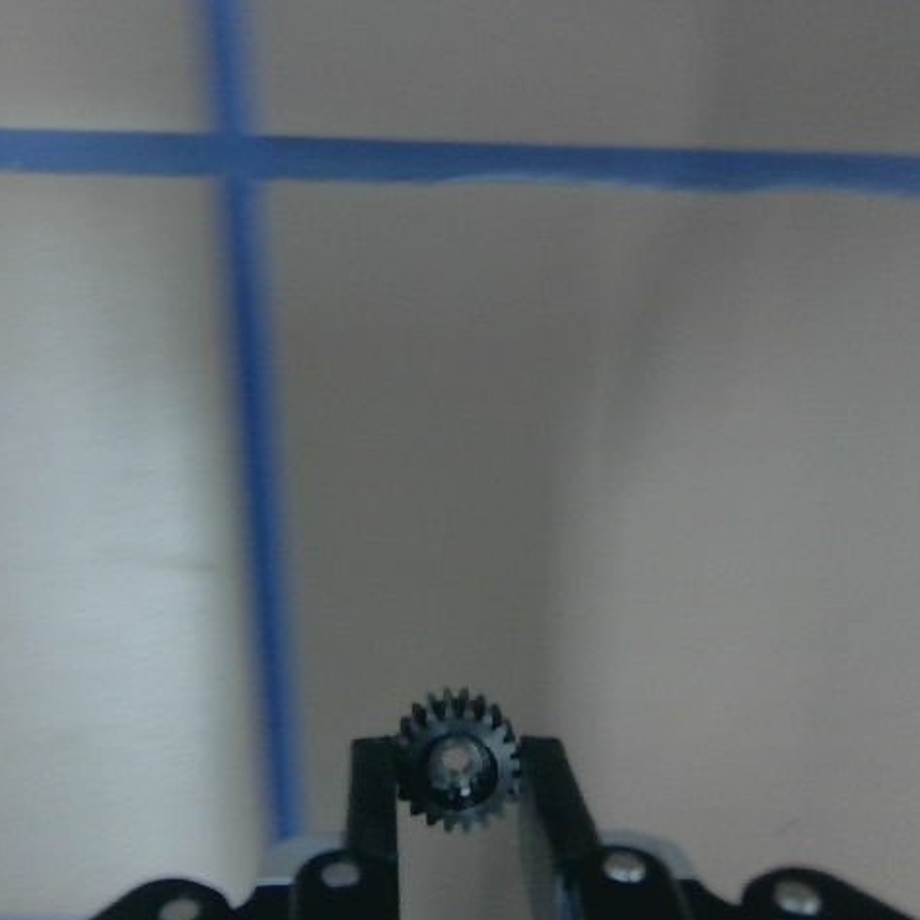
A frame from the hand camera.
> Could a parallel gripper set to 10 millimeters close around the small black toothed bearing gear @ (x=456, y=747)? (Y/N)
N
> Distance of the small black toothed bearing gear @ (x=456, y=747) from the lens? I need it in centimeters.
15.5
